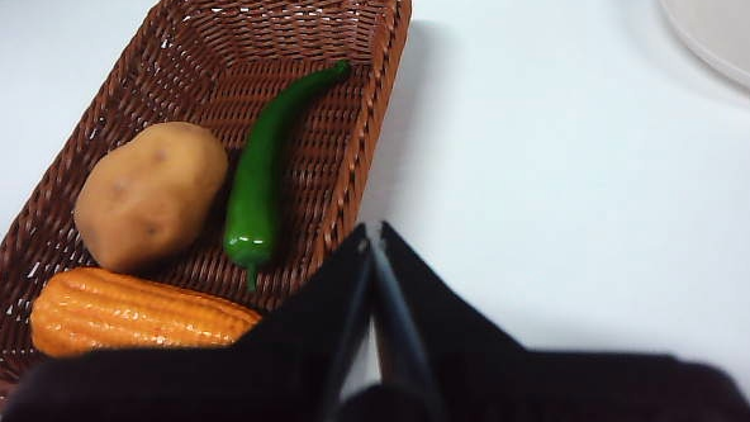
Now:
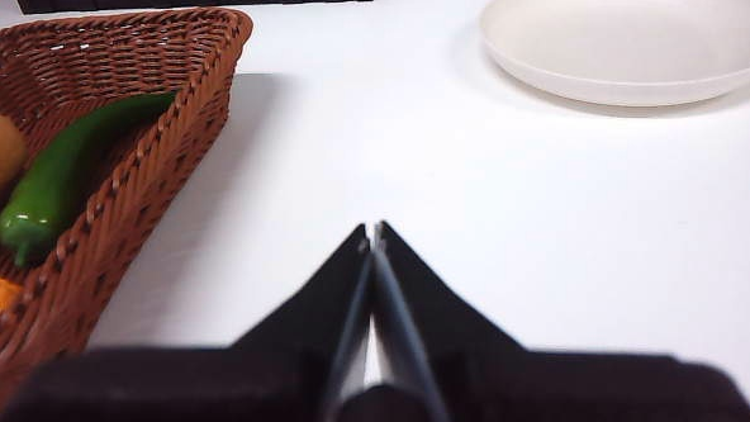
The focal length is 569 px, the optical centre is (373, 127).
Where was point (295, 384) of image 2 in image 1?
on the gripper
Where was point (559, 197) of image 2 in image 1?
[736, 226]
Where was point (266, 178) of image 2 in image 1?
[432, 169]
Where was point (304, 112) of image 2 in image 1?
[460, 81]
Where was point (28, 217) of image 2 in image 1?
[248, 240]
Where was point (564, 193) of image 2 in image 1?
[742, 222]
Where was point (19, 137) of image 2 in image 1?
[219, 146]
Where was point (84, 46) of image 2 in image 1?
[243, 9]
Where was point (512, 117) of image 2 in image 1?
[688, 107]
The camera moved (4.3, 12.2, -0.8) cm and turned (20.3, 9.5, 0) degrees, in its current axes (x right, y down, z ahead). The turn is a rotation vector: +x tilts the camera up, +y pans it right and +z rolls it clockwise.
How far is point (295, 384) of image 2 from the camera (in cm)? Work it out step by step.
In image 1: it moves with the camera, so can't triangulate
Estimated depth ≈ 5.3 cm
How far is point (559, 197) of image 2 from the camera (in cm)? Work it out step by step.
In image 1: (736, 226)
Lens distortion: small
Without the rotation = (736, 226) rotated by (-20.3, -9.5, 0) degrees = (651, 437)
Shift in y = 437 − 197 = 240 px
Pixels from centre = 437 − 127 = 310 px
Depth = (focal length × move down − pixels from centre × move ahead) / shift = (569 × 12.2 − 310 × (-0.8)) / 240 = (6941.8 − (-248)) / 240 = 7189.8 / 240 = 30.0 cm
